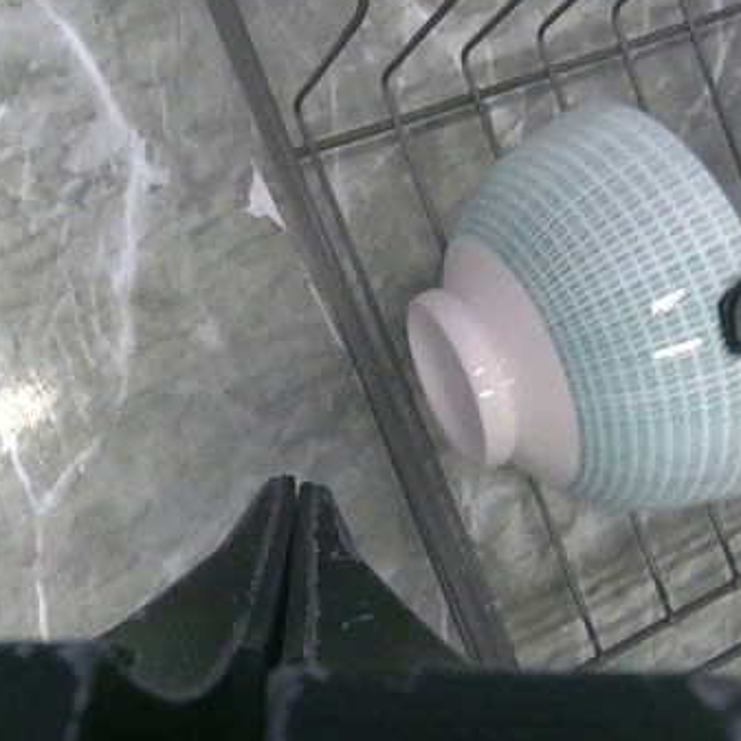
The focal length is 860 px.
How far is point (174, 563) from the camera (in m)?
0.277
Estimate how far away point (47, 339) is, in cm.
26.9
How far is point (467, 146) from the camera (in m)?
0.307
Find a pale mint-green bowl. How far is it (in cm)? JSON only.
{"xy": [610, 223], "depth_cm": 18.8}
